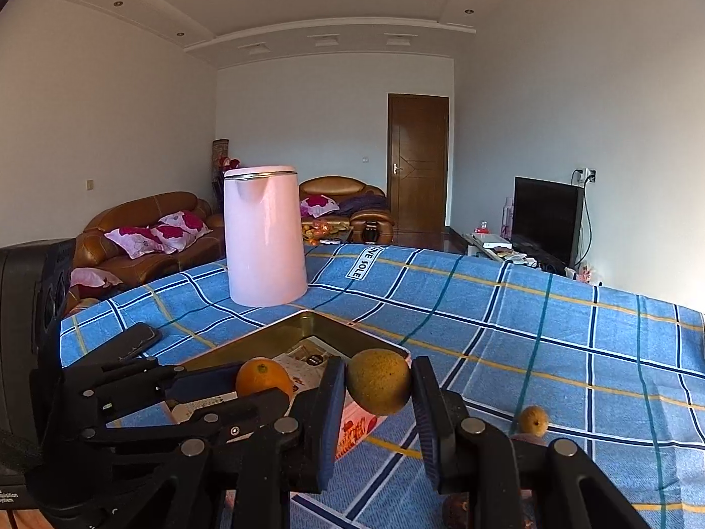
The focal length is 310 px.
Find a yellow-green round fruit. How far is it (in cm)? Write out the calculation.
Position in the image: (378, 376)
Edges: (378, 348), (378, 415)
Size in pixels = 415 − 348 = 67 px
Actual size ≈ 2.5 cm
Depth = focal length × actual size ÷ size in pixels = 310 × 2.5 ÷ 67 = 11.6 cm
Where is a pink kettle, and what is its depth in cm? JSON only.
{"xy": [260, 206], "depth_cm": 42.0}
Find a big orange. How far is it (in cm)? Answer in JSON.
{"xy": [260, 374], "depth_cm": 15.6}
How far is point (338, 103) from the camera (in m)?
3.77
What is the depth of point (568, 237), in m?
1.40
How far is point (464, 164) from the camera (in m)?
3.68
